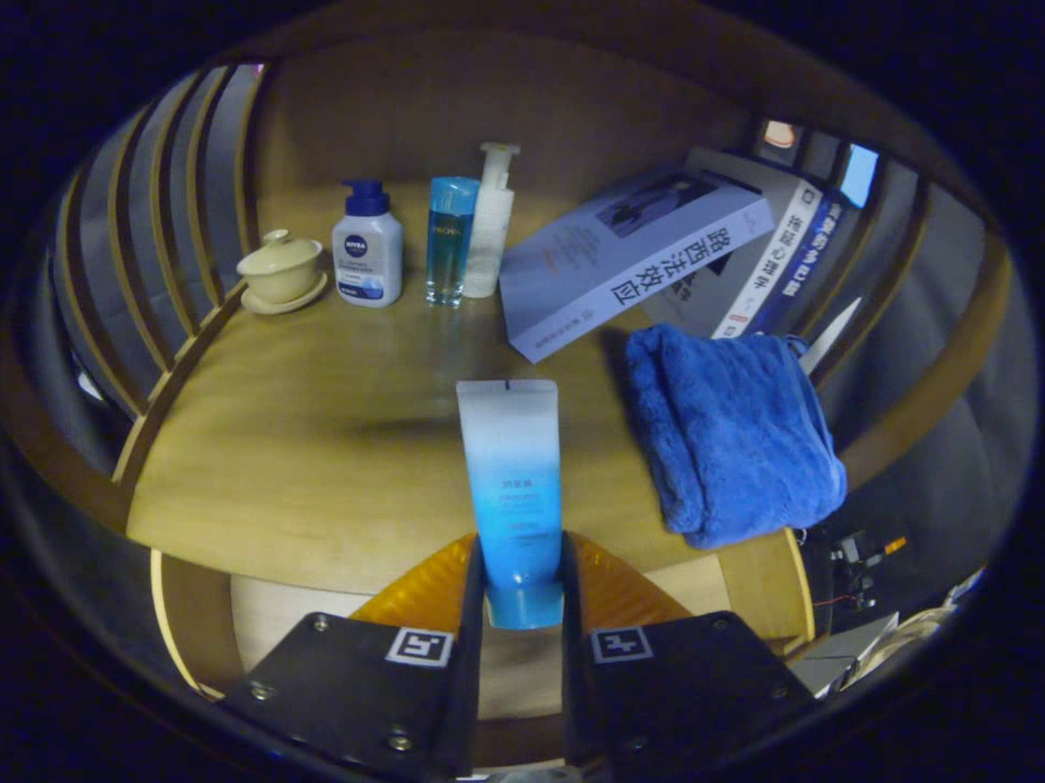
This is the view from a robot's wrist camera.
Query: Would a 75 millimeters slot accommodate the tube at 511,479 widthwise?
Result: Yep
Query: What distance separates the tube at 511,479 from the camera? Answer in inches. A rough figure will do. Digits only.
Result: 5
